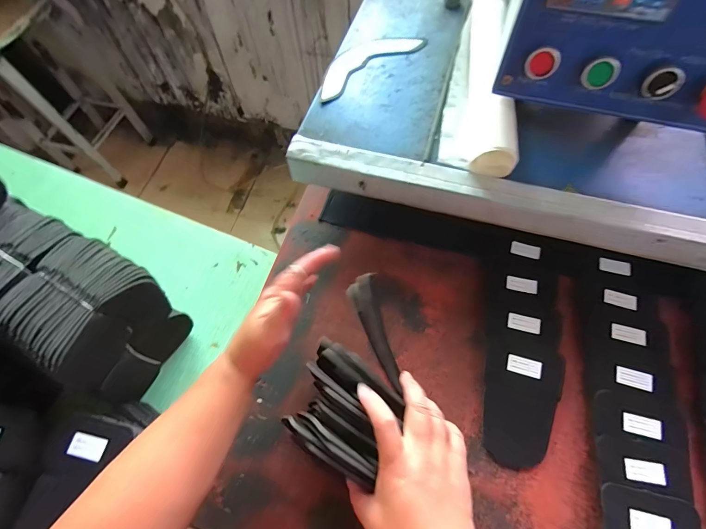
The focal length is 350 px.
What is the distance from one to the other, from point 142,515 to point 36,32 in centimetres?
175.8

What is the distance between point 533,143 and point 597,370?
0.298 m

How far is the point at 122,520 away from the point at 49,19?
164.6cm

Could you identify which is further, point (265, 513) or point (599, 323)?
point (599, 323)

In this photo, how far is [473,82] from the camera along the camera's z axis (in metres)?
0.477

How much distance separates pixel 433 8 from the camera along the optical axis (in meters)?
0.584

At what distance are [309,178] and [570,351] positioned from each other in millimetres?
411

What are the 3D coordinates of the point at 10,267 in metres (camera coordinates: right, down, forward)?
(-0.418, 0.004, 0.430)

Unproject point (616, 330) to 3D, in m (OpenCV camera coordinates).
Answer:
(0.344, 0.087, 0.459)

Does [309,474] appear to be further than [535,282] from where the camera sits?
No

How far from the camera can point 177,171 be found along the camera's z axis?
160.3 centimetres

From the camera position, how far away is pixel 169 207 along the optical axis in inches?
64.82

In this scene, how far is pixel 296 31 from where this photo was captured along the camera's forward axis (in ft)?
3.841

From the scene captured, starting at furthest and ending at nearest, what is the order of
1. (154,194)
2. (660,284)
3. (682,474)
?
1. (154,194)
2. (660,284)
3. (682,474)

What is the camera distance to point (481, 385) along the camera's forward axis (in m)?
0.445

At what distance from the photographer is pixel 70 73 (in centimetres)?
148.2

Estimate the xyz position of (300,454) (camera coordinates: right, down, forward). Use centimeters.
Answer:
(-6.3, 23.0, 42.7)

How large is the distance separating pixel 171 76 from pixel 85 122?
1.665ft

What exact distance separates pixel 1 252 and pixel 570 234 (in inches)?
27.58

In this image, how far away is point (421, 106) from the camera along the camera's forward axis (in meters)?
0.494

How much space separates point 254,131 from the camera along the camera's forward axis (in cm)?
163.1

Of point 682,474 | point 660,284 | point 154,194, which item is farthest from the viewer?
point 154,194
